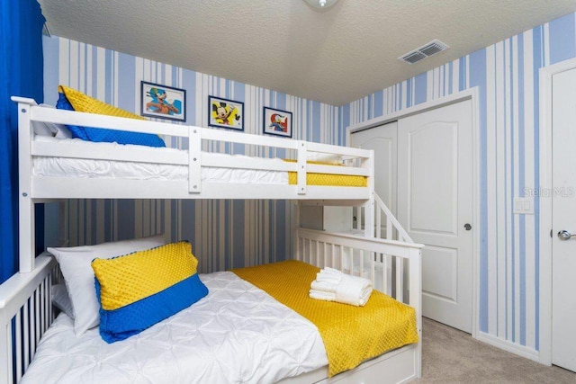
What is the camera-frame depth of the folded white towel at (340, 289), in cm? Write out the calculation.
Opposite edges: (311, 282), (372, 292)
Physical size across the view ≈ 36.0 cm
Apparent size = √((372 - 311)² + (292 - 282)²) = 62 px
Focal length ≈ 280 px
Distance from the camera = focal length · physical size / apparent size = 280 · 36.0 / 62 = 162.6 cm
